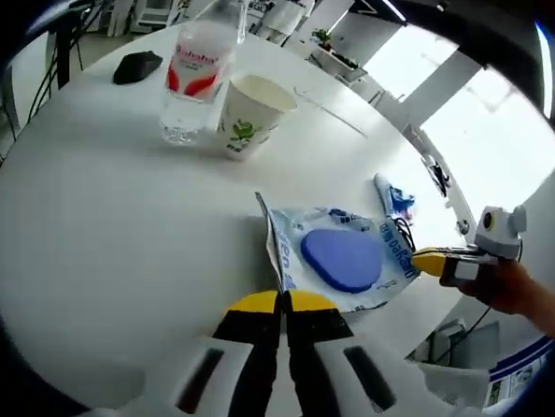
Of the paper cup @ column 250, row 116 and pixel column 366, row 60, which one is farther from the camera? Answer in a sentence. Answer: Comparing how far pixel column 366, row 60 and the paper cup @ column 250, row 116 are from the camera, the farther is pixel column 366, row 60.
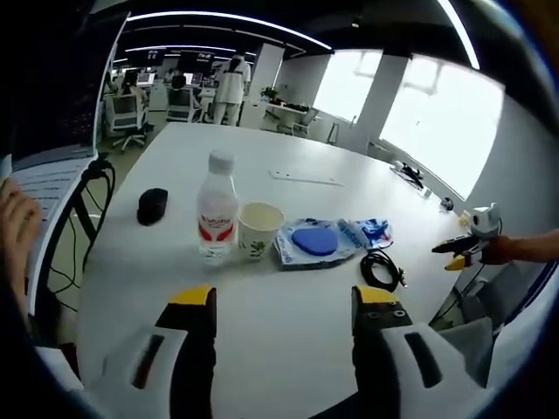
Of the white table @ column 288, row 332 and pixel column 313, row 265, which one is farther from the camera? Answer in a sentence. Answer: Comparing how far pixel column 313, row 265 and the white table @ column 288, row 332 are from the camera, the farther is pixel column 313, row 265.
